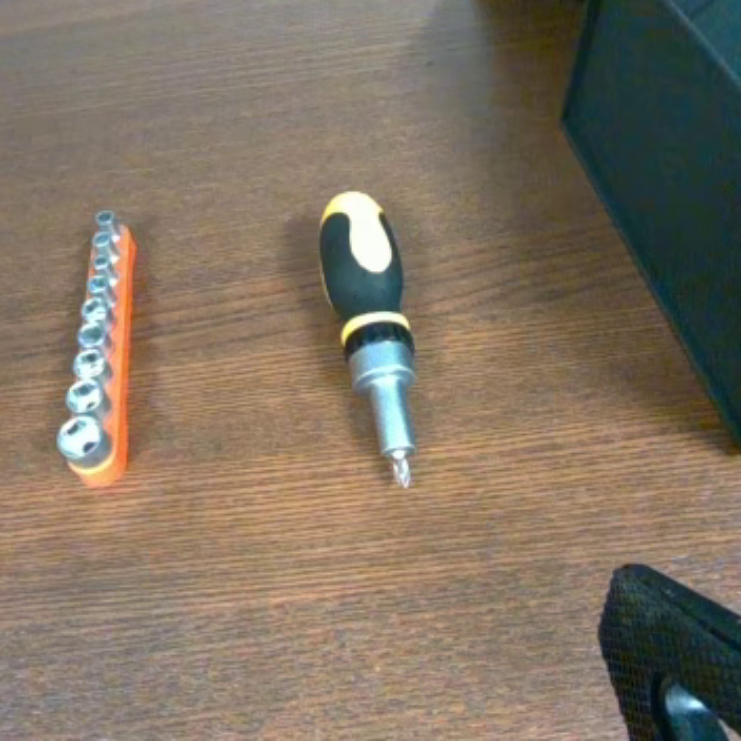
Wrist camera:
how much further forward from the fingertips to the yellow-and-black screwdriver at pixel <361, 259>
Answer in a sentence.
Moving straight along its axis, the tool tip reaches the level of the yellow-and-black screwdriver after 168 mm.
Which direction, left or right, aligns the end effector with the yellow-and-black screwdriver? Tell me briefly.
Measured against the claw, the yellow-and-black screwdriver lies right.
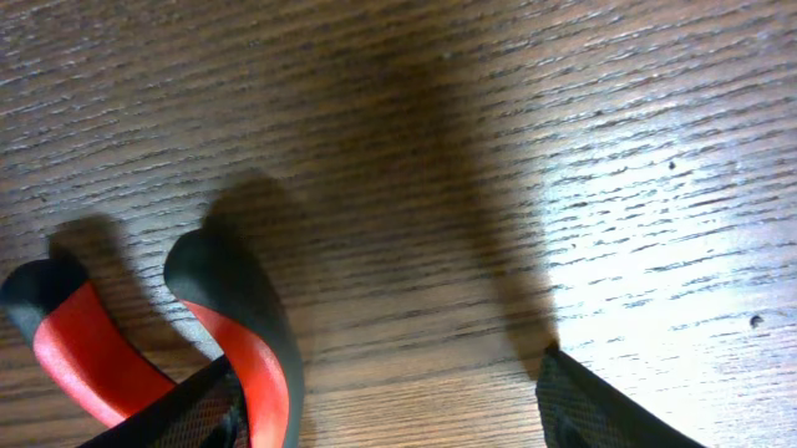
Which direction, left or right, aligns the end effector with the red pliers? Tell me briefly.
Measured against the claw, the red pliers lie left.
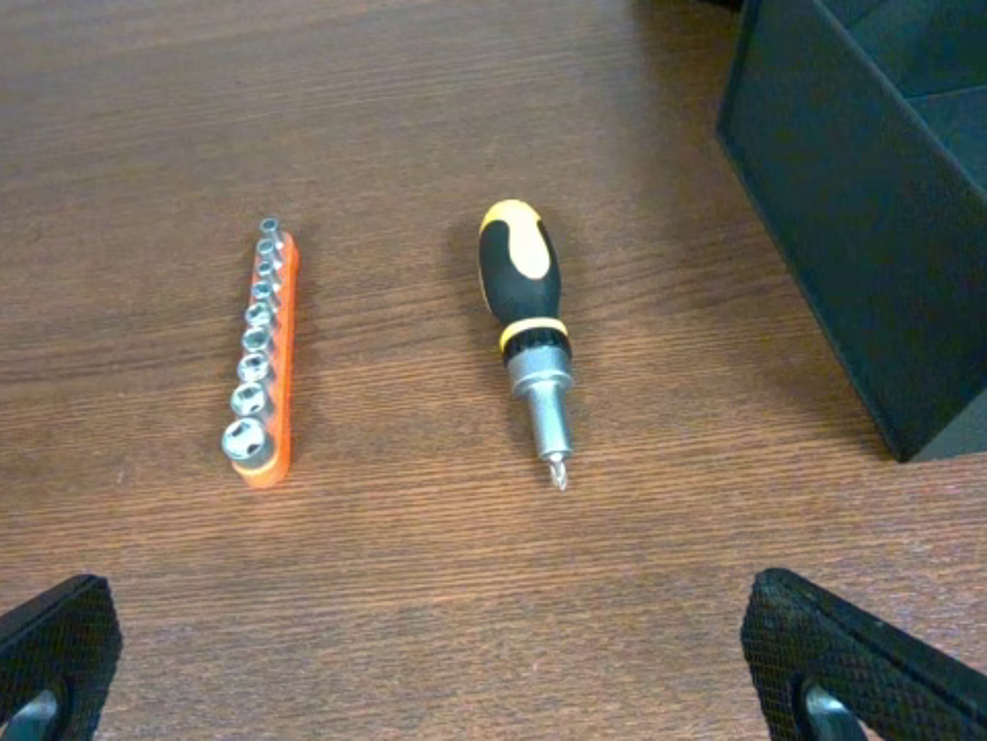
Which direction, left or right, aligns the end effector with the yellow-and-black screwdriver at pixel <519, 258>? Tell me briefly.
Measured against the claw, the yellow-and-black screwdriver lies right.
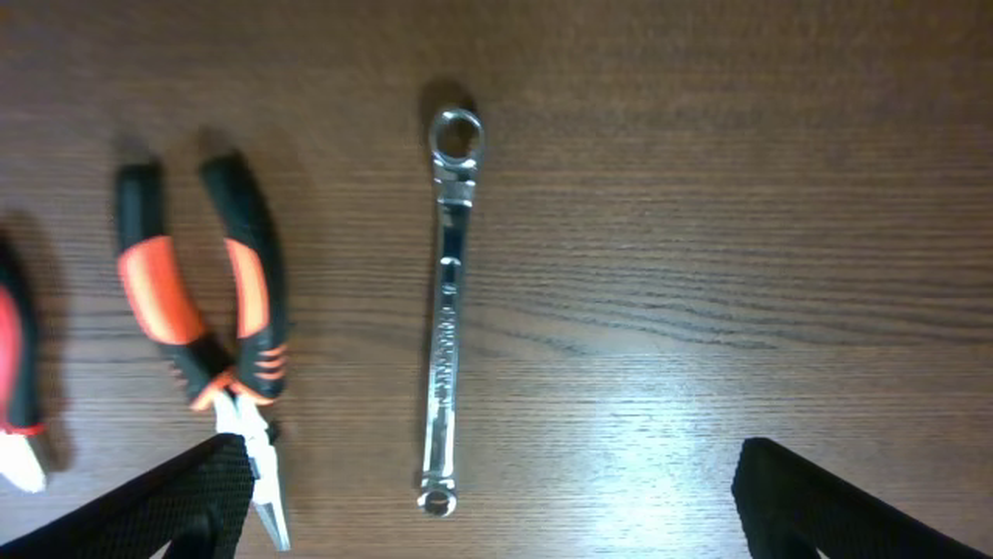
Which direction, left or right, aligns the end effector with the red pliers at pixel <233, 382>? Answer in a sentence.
Measured against the claw, the red pliers at pixel <233, 382> lie left.
